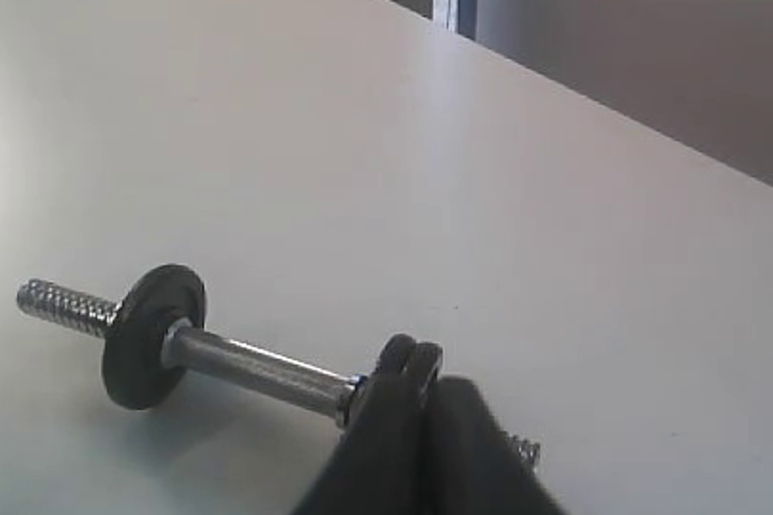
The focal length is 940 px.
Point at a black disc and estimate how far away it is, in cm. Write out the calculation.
Position in the image: (168, 294)
Edge pixels: (124, 405), (180, 265)
Size in the image = sqrt((180 - 124)^2 + (405 - 265)^2) = 151 px
Real size: about 9.0 cm
Distance from the camera = focal length * real size / size in the image = 940 * 9.0 / 151 = 56.0 cm
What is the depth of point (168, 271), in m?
0.589
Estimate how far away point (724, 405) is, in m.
0.596
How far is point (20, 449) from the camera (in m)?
0.569
